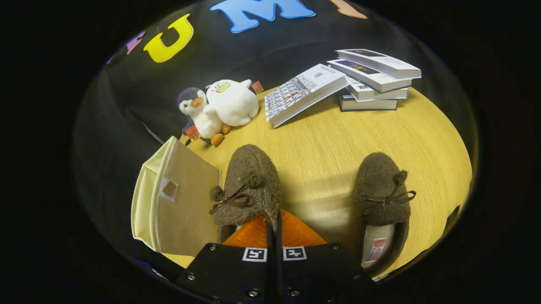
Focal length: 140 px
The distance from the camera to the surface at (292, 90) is 349 millimetres.
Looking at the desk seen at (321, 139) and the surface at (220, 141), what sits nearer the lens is the desk seen at (321, 139).
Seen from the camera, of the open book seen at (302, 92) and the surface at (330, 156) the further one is the open book seen at (302, 92).
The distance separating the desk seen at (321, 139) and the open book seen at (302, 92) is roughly 150 millimetres.
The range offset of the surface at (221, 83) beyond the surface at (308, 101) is 74 millimetres.
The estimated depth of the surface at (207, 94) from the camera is 380 millimetres.
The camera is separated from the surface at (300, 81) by 353 millimetres.
